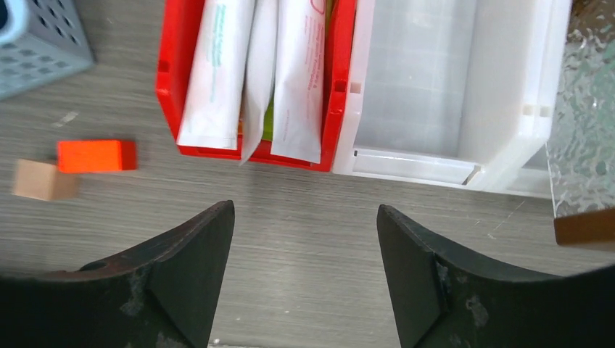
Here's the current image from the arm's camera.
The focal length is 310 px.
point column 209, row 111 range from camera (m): 0.21
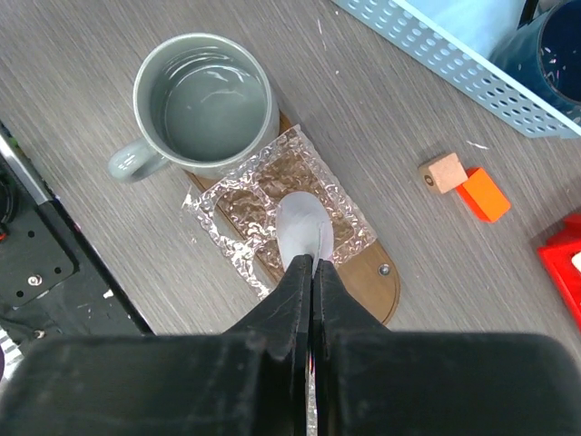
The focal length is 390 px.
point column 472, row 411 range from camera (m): 0.03
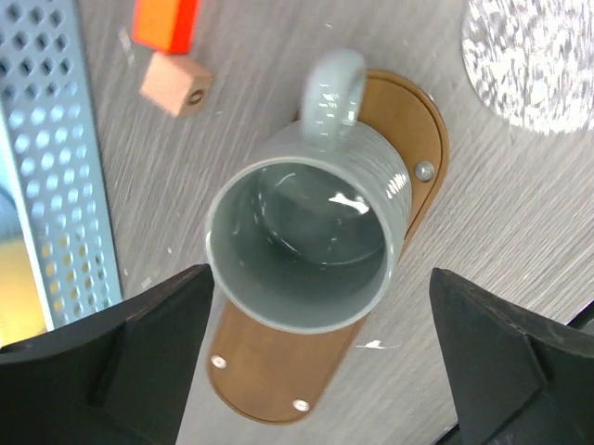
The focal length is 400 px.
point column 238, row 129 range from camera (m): 0.29
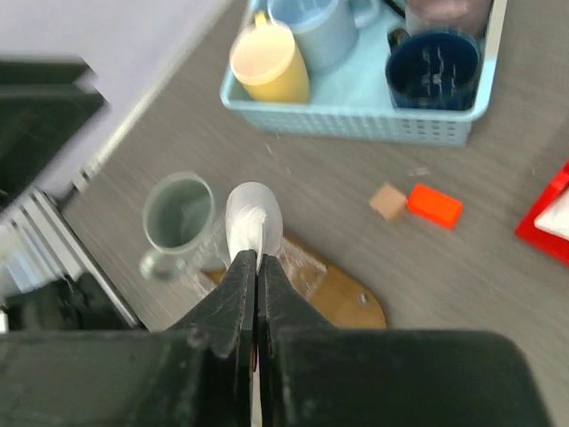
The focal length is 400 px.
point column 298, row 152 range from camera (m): 0.53
